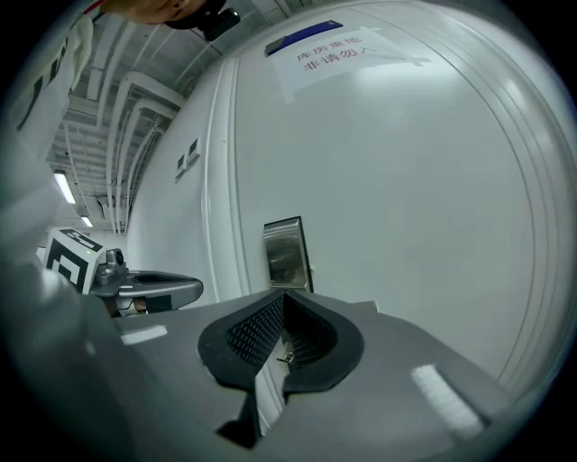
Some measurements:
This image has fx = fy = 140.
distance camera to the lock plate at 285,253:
20 cm
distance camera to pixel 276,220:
22 cm
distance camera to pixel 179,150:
48 cm
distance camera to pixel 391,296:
14 cm
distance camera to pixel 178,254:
42 cm
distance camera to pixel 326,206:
19 cm
